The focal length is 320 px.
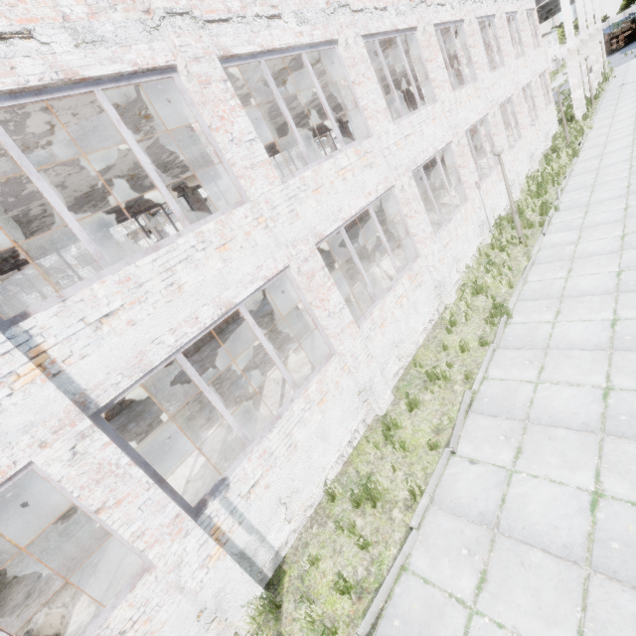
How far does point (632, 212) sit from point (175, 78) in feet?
41.1

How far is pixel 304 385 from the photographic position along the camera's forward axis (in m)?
6.32

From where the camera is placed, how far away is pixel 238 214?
17.8 feet

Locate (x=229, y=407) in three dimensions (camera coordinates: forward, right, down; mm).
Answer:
(8727, -2441, 2468)

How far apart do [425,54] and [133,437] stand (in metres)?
15.5

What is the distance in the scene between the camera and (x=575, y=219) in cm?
1082

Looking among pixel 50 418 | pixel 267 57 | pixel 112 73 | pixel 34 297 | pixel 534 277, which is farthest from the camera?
pixel 34 297

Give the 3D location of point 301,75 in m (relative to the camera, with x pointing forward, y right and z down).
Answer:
(9.45, -0.49, -7.22)

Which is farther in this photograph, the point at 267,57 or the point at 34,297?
the point at 34,297

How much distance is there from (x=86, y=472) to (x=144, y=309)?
206cm

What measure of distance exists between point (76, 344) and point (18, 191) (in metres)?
5.40

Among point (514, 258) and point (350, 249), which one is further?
point (514, 258)

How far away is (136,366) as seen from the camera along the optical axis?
428 centimetres

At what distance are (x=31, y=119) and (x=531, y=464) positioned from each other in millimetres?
9318

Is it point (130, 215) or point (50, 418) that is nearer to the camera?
point (50, 418)

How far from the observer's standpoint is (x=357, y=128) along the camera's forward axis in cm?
839

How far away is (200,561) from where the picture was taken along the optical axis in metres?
4.50

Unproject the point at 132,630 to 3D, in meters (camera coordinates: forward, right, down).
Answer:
(4.09, -2.38, 4.02)

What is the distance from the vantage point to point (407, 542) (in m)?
4.75

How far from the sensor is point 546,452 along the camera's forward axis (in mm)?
5012

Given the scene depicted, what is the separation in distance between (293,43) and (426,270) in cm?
636

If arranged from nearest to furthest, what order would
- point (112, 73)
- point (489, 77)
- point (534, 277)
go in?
point (112, 73) < point (534, 277) < point (489, 77)

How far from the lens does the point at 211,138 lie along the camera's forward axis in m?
5.29
